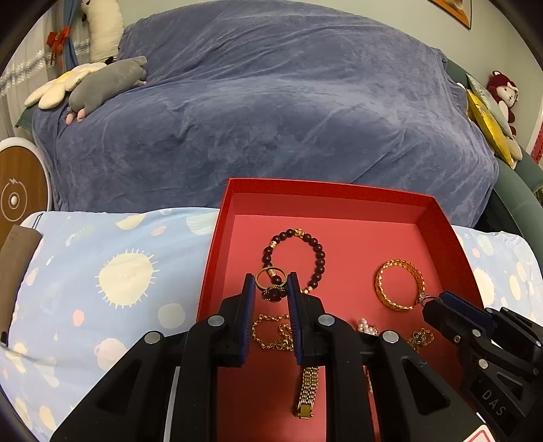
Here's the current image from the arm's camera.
<question>How much further from the lens than the point at (290, 241) is the point at (198, 99)?</question>
<answer>By about 0.323 metres.</answer>
<question>Please compare the point at (320, 149) and the point at (316, 264) and say which is nearer to the camera.</question>
<answer>That's the point at (316, 264).</answer>
<question>in the picture how much farther away the point at (404, 148) is than the point at (269, 313)</question>
<answer>It's 0.393 metres deeper.</answer>
<question>How far would I have to move to get from the point at (316, 264) to the point at (359, 277) in a straight line?</question>
<answer>About 0.044 metres apart.</answer>
<question>What's the camera's distance to the point at (359, 277)?</question>
<answer>Depth: 0.185 metres.</answer>
